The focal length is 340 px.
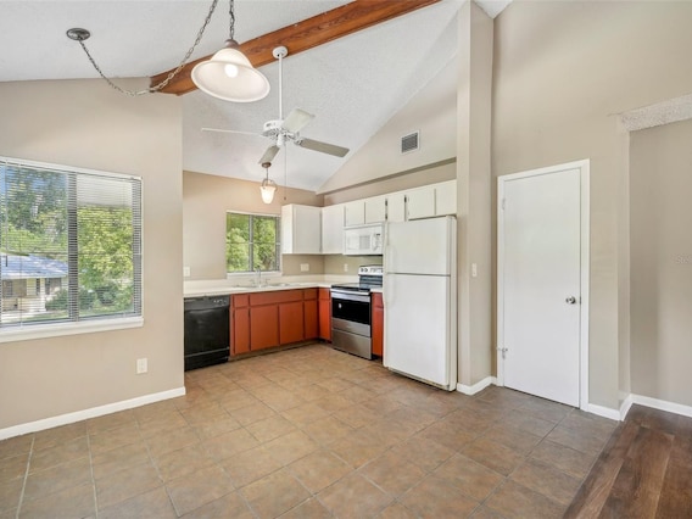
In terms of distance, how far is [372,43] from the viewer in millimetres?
3420

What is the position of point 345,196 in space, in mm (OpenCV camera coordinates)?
(-26, -1061, 5694)

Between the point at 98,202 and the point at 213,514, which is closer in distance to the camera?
the point at 213,514

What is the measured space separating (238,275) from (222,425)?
2.81m

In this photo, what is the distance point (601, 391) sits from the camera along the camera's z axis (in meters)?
2.89

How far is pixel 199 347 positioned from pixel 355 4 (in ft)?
12.4

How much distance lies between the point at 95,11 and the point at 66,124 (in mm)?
1088

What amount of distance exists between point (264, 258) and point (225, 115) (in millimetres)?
2311

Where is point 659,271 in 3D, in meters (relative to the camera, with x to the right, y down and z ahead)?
(2.62, 0.10, 2.97)

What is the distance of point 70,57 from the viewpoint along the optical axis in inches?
87.8

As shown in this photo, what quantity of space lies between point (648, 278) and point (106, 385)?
4.68 meters

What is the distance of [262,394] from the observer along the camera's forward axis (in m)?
3.19

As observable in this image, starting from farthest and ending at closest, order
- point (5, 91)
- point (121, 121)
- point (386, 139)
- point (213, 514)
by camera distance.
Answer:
point (386, 139)
point (121, 121)
point (5, 91)
point (213, 514)

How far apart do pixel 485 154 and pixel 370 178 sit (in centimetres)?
192

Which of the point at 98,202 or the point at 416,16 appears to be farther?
the point at 416,16

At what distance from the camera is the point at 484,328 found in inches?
136

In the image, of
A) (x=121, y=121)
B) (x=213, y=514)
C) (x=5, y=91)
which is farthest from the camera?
(x=121, y=121)

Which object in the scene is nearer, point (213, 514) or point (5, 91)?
point (213, 514)

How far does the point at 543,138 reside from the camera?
315cm

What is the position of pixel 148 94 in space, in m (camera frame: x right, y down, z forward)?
(-1.77, -1.47, 2.91)

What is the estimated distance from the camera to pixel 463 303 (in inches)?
129

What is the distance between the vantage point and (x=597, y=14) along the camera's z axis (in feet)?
9.34

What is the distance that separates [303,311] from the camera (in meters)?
4.95
